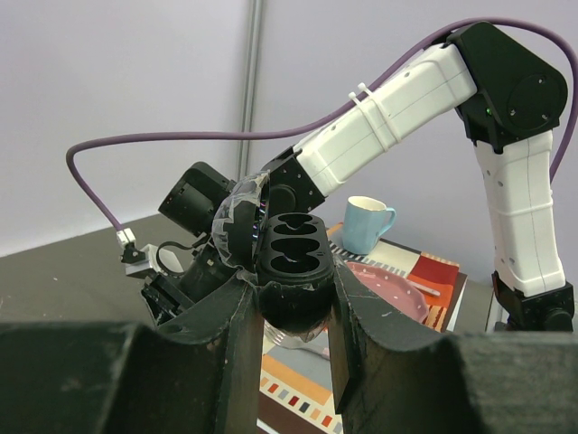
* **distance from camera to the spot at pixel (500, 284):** 17.8 in
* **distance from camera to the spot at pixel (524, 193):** 14.6 in
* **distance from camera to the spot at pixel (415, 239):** 33.1 in
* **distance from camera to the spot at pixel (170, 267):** 16.7 in
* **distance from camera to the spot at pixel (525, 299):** 16.4 in
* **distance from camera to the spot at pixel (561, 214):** 27.0 in
